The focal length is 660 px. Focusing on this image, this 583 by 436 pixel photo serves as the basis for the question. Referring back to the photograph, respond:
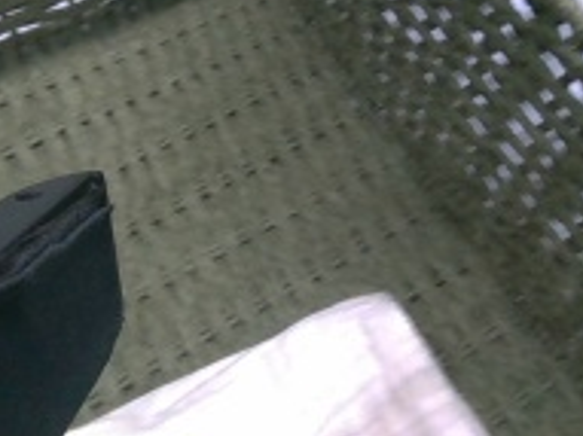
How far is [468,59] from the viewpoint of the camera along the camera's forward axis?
0.602 ft

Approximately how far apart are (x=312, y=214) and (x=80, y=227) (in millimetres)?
161

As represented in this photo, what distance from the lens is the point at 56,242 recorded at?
8.5 cm

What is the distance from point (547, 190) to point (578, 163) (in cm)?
1.9

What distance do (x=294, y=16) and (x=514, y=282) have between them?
15.3 cm

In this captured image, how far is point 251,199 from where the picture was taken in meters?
0.252

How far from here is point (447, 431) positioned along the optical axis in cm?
17.4

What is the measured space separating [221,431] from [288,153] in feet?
0.390

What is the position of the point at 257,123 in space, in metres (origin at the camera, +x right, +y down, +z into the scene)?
(-0.013, -0.038, 0.268)

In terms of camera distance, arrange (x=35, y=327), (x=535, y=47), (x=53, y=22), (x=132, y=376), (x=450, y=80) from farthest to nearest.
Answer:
(x=53, y=22)
(x=132, y=376)
(x=450, y=80)
(x=535, y=47)
(x=35, y=327)

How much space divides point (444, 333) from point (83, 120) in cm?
16.5

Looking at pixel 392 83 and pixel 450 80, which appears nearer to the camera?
pixel 450 80

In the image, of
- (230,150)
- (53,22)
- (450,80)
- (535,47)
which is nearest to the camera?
(535,47)

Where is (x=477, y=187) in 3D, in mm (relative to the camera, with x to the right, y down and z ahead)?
(62, -10, 212)

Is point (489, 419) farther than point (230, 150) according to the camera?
No

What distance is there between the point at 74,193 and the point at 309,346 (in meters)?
0.108

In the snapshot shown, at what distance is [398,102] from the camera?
241 millimetres

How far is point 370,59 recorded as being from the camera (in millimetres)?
246

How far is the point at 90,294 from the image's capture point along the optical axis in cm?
9.1

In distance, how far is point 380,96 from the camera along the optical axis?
25.3 cm

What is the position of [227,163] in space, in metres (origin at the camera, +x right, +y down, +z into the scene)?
(-0.024, -0.021, 0.260)

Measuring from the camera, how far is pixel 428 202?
0.804 feet

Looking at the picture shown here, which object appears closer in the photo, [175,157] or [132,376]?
[132,376]
